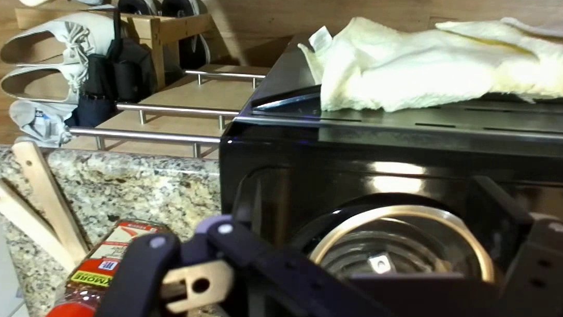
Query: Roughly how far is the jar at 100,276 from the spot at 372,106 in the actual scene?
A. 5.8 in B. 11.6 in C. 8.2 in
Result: B
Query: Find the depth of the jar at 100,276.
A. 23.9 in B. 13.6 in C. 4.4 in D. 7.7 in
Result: B
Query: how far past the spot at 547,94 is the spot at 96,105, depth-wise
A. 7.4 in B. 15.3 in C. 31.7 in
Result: B
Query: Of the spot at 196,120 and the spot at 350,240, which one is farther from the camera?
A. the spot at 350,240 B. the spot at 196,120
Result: B
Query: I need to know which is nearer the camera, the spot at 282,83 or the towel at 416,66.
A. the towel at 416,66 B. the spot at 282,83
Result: A
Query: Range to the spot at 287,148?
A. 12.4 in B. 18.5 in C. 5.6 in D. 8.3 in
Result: A
